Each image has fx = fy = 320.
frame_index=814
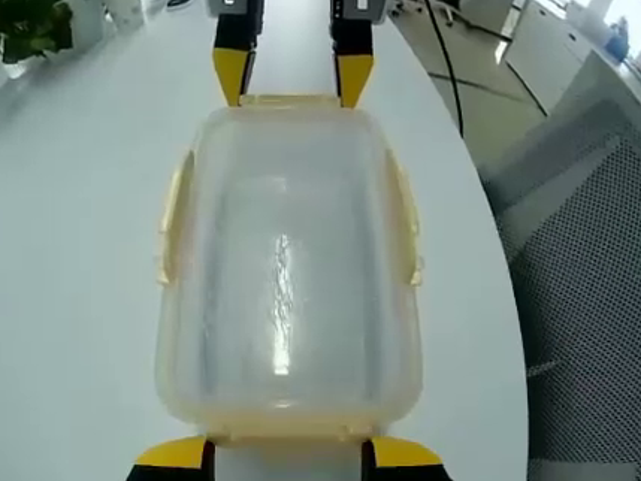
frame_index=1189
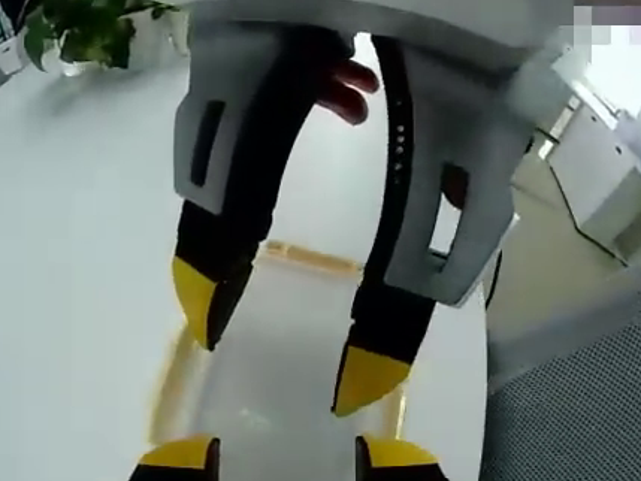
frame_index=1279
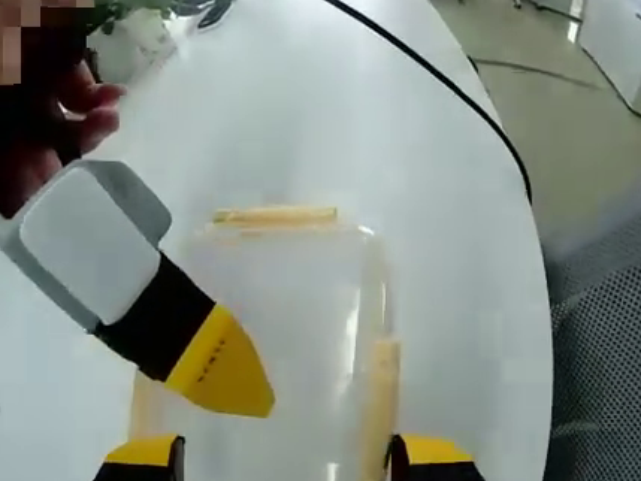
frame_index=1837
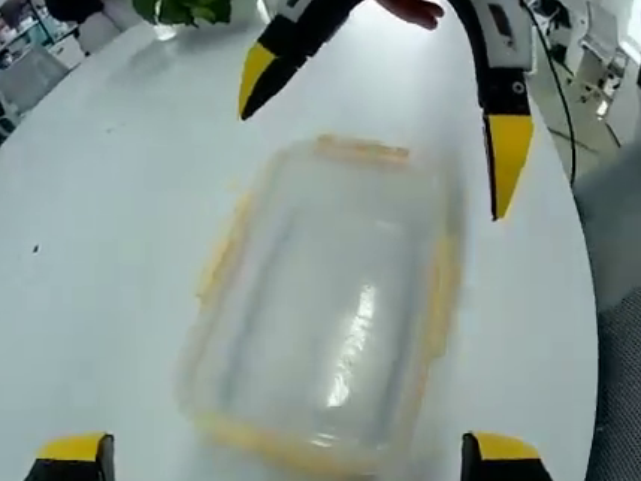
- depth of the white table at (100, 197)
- Approximately 0.302m.
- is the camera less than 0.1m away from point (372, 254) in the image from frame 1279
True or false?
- false
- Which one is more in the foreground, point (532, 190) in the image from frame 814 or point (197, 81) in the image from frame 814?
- That would be point (532, 190) in the image from frame 814.
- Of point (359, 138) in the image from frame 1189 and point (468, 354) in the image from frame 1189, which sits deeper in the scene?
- Point (359, 138) in the image from frame 1189, I'd say.
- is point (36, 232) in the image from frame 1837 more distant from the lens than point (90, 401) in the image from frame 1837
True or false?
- true
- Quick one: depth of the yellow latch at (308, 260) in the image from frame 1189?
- The depth is 0.263m.
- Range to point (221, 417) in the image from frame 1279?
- About 0.176m.
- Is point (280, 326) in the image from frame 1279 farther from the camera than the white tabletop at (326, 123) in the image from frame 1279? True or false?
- false
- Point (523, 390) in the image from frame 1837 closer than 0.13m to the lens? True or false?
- false
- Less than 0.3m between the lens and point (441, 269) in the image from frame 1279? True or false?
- true
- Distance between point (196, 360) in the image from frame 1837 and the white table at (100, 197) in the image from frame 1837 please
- Straight line: 0.241m.
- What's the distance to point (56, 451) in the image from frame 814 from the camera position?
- The depth is 0.125m.
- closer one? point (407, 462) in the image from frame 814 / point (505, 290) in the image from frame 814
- Point (407, 462) in the image from frame 814, I think.
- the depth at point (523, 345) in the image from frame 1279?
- Roughly 0.161m.
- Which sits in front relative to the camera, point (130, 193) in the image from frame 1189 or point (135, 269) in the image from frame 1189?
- That would be point (135, 269) in the image from frame 1189.
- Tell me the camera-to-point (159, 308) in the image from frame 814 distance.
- It's 0.186m away.
